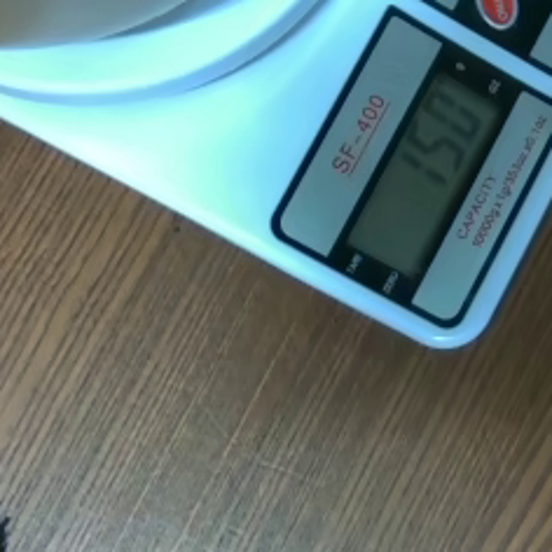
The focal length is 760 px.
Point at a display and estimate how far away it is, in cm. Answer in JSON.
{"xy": [443, 148], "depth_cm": 20.1}
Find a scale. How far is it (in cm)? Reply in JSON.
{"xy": [349, 108], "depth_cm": 19.8}
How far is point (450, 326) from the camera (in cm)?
19.9
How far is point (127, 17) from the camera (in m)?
0.153
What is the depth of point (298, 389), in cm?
21.5
